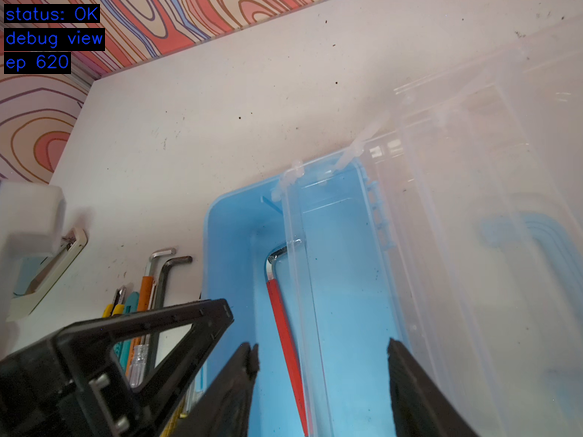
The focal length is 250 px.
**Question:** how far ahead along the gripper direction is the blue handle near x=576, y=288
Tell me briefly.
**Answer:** 7.9 centimetres.

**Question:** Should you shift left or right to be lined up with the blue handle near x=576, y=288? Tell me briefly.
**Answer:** Hmm, right.

